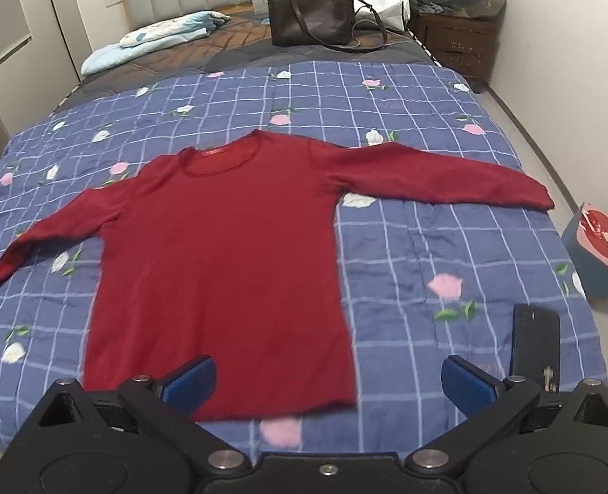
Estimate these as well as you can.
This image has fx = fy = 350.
As for the point at [277, 53] and the point at [202, 236], the farther away is the point at [277, 53].
The picture puts the point at [215, 343] at a depth of 42.4 cm.
A straight line from the point at [277, 53] to the point at [436, 40] would be 110.1 cm long.
The point at [393, 60] appears at a camera distance of 97.2 cm.
The depth at the point at [149, 206] is 59.2 cm.
In the depth comparison of the point at [436, 40] and the point at [199, 234], the closer one is the point at [199, 234].
